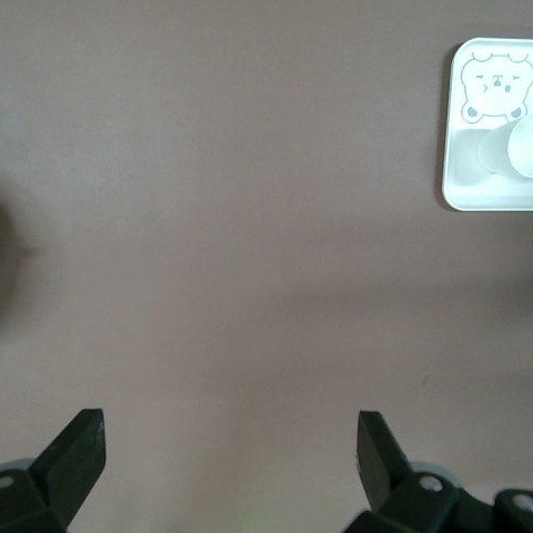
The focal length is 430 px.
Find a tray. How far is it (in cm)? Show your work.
Location: (504, 80)
Endpoints: (526, 40), (526, 210)
Size in pixels = 210 − 40 = 170 px
Actual size ≈ 22.3 cm
Distance = focal length × actual size / size in pixels = 430 × 22.3 / 170 = 56.4 cm
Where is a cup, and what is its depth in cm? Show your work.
Location: (529, 147)
Endpoints: (523, 118), (523, 177)
Size in pixels = 177 − 118 = 59 px
Actual size ≈ 7.5 cm
Distance = focal length × actual size / size in pixels = 430 × 7.5 / 59 = 54.7 cm
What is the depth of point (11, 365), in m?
0.59
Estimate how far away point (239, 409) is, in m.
0.63
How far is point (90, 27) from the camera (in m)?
0.52
